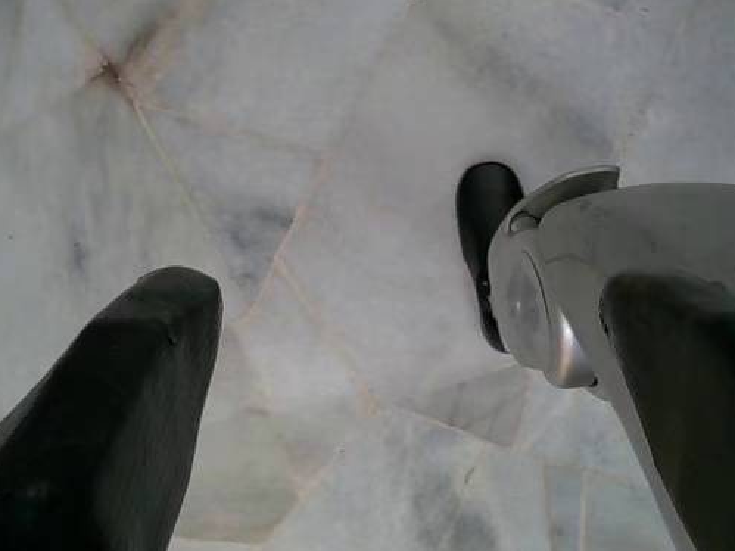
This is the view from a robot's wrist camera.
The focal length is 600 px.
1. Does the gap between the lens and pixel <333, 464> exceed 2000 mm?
no
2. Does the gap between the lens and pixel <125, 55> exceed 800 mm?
no
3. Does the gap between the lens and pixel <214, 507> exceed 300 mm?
yes
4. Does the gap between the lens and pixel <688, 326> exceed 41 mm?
yes
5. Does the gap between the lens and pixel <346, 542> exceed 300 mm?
yes
